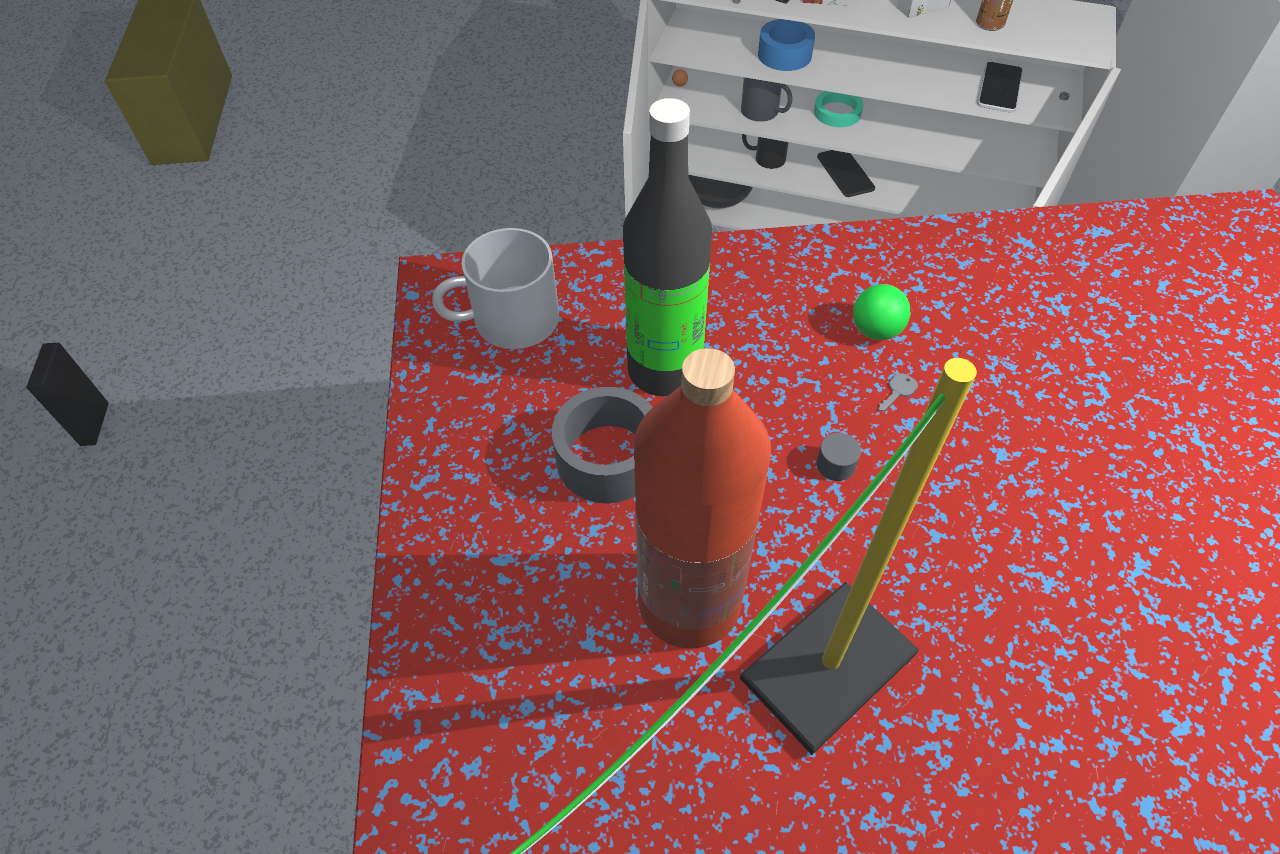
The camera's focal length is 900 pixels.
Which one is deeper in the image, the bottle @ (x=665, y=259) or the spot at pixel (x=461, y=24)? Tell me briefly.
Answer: Looks like the spot at pixel (x=461, y=24).
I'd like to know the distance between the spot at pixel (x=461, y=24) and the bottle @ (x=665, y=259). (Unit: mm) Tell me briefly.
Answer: Close to 2568 mm.
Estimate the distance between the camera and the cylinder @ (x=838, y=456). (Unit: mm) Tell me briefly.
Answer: The camera is 815 mm from the cylinder @ (x=838, y=456).
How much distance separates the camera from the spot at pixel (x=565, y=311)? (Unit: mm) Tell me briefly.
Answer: Maybe 958 mm.
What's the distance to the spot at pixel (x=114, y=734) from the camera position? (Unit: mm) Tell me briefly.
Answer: I'd estimate 1611 mm.
